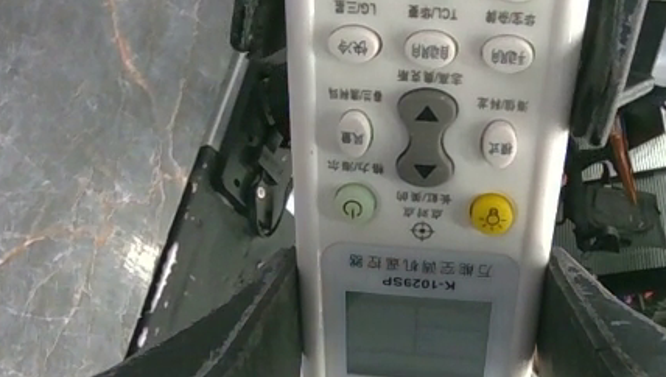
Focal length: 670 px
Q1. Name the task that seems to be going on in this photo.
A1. Gripping a remote control

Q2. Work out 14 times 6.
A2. 14 times 6 is 84.

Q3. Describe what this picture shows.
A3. A white air conditioner remote with Chinese labels appears upside down between dark gripper fingers, with a grey marbled surface on the left and dark clutter on the right.

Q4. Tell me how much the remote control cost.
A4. I can't tell the remote control's price from the photo.

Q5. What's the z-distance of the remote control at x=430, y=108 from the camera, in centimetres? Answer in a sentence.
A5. The camera is 11.0cm from the remote control at x=430, y=108.

